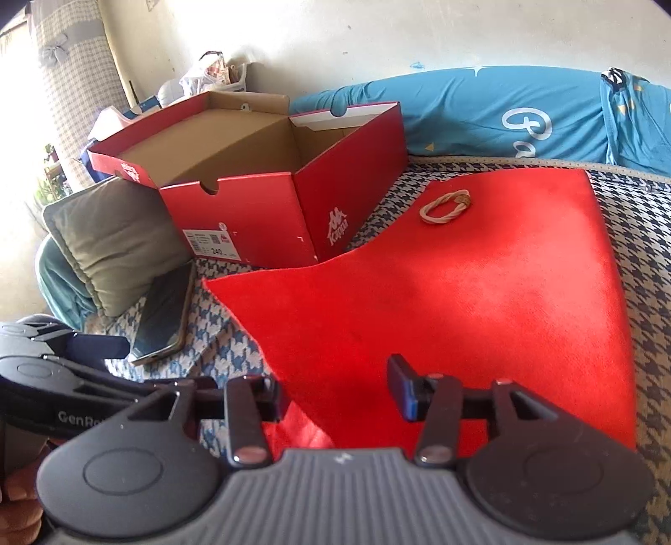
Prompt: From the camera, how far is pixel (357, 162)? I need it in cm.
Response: roughly 34.7 centimetres

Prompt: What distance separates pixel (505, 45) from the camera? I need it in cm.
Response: roughly 37.1 centimetres

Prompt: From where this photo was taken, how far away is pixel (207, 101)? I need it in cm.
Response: roughly 58.2 centimetres

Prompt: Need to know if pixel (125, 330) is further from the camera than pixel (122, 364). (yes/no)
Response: yes

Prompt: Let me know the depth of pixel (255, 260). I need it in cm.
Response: roughly 36.0 centimetres

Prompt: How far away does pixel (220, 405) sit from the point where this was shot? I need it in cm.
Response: roughly 8.7 centimetres

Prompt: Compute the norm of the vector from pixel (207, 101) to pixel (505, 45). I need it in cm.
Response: roughly 64.3 centimetres

